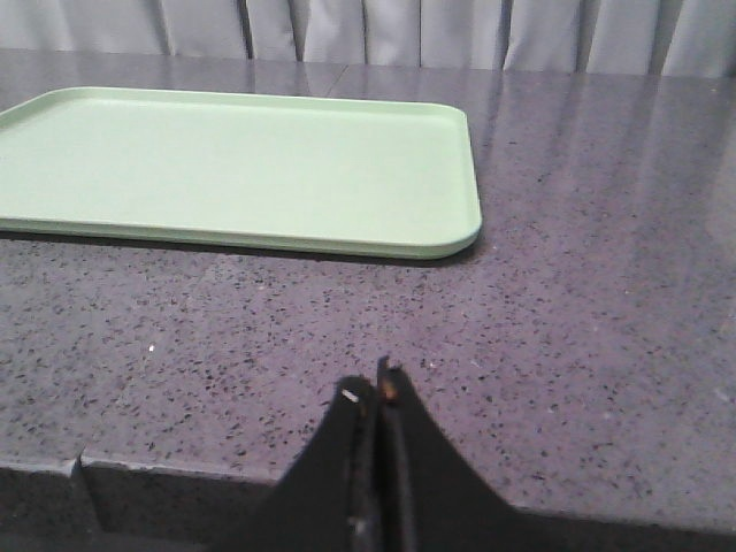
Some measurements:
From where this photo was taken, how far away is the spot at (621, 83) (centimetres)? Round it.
The distance from the camera to the spot at (621, 83) is 65 centimetres.

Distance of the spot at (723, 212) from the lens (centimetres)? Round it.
The spot at (723, 212) appears at a camera distance of 36 centimetres.

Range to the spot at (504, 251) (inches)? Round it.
The distance between the lens and the spot at (504, 251) is 12 inches.

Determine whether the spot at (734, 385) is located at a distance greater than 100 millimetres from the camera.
Yes

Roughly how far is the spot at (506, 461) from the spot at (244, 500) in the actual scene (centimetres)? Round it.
In the real scene, the spot at (506, 461) and the spot at (244, 500) are separated by 9 centimetres, point to point.

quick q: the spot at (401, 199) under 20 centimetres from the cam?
No

